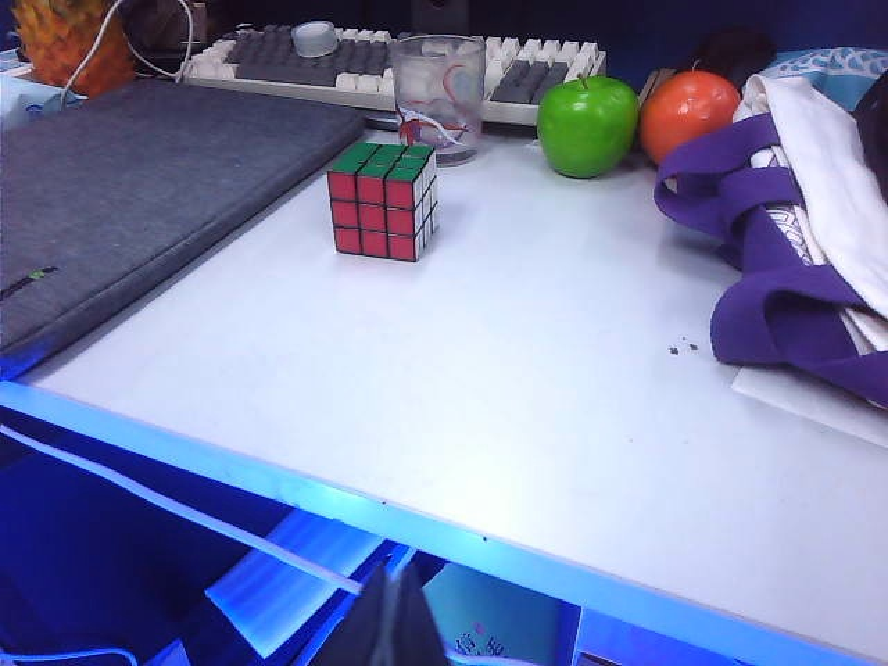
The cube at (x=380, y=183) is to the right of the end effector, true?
no
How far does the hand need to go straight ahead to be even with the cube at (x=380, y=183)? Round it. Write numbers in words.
thirteen inches
